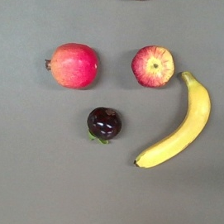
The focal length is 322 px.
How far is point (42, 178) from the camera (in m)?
0.63
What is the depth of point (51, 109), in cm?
60.2
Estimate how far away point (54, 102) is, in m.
0.60
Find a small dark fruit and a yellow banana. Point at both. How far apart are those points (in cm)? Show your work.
Small dark fruit: at (105, 123), depth: about 55.2 cm
Yellow banana: at (192, 126), depth: about 56.5 cm
Gap across the image: about 15.2 cm
Depth gap = 56.5 - 55.2 = 1.3 cm
Straight-line distance = sqrt(gap across the image^2 + depth gap^2) = sqrt(15.2^2 + 1.3^2) = 15.3 cm
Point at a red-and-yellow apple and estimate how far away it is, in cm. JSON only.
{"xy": [154, 66], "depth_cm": 51.8}
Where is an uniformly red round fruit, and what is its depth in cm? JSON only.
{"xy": [74, 66], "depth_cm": 51.8}
